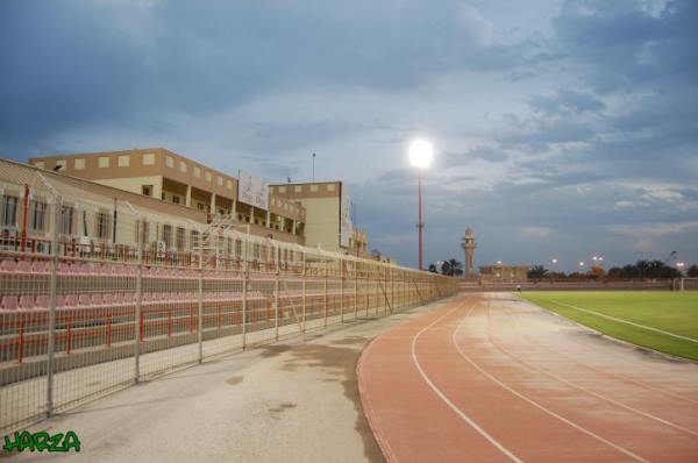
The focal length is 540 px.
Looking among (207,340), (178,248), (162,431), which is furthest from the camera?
(207,340)

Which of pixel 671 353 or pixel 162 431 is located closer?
pixel 162 431

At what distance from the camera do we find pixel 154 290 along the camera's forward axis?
13.0 m

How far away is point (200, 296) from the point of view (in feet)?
39.4

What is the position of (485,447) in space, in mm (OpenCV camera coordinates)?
(1610, 2542, 6410)

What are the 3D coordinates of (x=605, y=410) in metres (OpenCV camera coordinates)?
(3.91, 2.72, 8.30)

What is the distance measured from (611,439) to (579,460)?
1.07 meters

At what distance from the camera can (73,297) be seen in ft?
33.7

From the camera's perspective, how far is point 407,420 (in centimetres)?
762

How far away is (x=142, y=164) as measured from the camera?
43812mm

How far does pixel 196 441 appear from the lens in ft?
21.4

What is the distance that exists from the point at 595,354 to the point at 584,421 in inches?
308

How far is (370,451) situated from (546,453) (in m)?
1.99

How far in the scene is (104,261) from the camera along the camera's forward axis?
29.4ft

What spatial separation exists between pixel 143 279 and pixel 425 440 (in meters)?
8.58

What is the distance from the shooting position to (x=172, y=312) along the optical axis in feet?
45.0

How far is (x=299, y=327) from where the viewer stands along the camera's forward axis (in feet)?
61.9

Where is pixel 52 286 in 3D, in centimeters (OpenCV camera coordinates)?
(-398, 74, 731)

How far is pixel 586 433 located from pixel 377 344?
9.70 metres

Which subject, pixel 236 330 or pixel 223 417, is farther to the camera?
pixel 236 330

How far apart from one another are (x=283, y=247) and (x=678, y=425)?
14337 millimetres

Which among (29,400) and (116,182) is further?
(116,182)

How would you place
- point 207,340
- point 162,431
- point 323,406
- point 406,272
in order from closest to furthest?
point 162,431 < point 323,406 < point 207,340 < point 406,272
